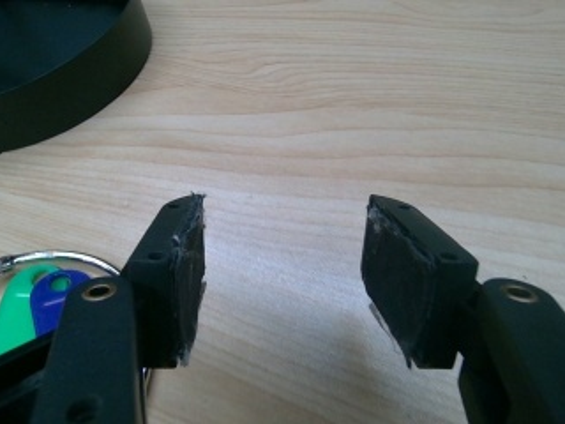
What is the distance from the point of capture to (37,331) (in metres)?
0.12

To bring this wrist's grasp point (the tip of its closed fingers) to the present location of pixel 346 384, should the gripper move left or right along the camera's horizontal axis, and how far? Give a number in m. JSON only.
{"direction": "right", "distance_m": 0.019}

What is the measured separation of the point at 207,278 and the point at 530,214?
0.387 feet

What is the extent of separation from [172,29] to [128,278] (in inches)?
8.29

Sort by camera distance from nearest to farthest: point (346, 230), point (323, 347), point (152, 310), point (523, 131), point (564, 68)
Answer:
1. point (152, 310)
2. point (323, 347)
3. point (346, 230)
4. point (523, 131)
5. point (564, 68)

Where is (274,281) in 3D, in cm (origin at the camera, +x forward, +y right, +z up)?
(13.4, -0.3, -2.4)

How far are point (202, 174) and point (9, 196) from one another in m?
0.09

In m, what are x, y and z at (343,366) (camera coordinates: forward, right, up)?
(0.117, 0.018, -0.047)

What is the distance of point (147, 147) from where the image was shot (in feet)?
0.57

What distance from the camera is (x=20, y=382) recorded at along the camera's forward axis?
0.192ft

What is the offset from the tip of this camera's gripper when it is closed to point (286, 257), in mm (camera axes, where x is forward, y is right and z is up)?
(27, 1, -10)

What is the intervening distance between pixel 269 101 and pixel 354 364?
125 mm

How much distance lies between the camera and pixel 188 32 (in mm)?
229

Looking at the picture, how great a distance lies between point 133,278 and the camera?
6.9 cm

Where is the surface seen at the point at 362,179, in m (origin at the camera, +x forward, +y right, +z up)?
(0.157, 0.032, 0.013)

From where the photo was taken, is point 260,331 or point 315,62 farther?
point 315,62

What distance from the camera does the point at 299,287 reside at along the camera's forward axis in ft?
0.43

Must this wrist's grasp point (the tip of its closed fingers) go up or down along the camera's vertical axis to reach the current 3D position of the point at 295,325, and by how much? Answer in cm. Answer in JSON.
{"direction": "down", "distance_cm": 3.0}

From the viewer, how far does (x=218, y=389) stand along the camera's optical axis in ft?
0.38

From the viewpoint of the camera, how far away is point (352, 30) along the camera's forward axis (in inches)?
8.57

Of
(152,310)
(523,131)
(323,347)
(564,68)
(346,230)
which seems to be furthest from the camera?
(564,68)

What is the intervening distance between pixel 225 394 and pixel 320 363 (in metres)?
0.03

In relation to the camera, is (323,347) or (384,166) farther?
(384,166)

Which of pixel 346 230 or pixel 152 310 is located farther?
pixel 346 230

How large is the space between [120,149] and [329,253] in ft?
0.36

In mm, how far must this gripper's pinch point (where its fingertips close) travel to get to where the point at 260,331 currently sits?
35

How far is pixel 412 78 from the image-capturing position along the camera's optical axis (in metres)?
0.19
